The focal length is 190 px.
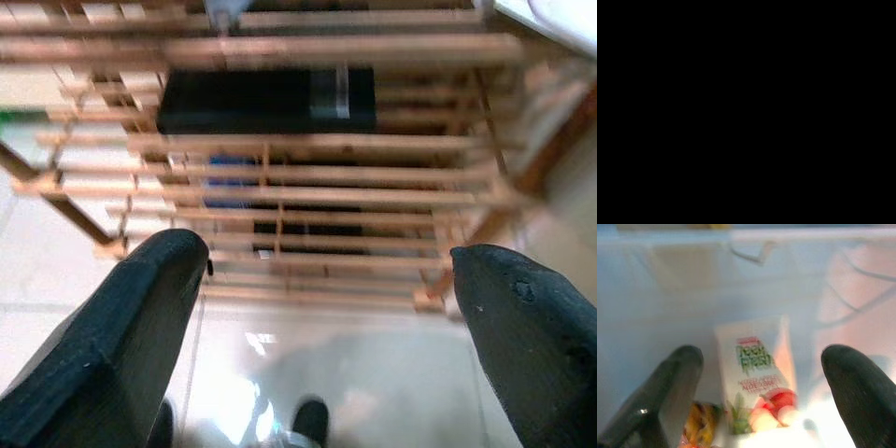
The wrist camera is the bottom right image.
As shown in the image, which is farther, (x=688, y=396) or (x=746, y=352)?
(x=746, y=352)

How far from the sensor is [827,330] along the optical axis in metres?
0.27

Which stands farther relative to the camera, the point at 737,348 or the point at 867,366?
the point at 737,348

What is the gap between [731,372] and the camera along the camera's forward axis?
0.572 feet

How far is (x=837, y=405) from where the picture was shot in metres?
0.08

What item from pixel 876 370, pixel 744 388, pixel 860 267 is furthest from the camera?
pixel 860 267

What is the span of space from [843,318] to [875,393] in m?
0.23

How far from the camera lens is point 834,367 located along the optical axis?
0.275 feet

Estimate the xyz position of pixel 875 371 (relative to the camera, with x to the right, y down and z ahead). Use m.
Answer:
(0.046, 0.013, 0.068)

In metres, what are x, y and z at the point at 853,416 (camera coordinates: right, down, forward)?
(0.040, 0.031, 0.072)

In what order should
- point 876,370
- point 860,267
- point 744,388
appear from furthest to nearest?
point 860,267
point 744,388
point 876,370

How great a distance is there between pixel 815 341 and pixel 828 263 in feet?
0.34

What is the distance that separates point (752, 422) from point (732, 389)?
0.04 m

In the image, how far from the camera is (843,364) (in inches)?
3.05

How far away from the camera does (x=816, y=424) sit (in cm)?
22.1

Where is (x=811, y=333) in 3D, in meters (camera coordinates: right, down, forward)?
(0.089, -0.003, 0.266)

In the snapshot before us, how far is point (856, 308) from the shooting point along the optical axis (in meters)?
0.26

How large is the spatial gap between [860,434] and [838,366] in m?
0.03

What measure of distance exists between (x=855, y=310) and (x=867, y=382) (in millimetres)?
228

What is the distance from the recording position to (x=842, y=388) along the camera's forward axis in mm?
78

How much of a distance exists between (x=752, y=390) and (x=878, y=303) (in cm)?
19.6

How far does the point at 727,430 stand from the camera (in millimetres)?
180

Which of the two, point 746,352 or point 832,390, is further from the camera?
point 746,352
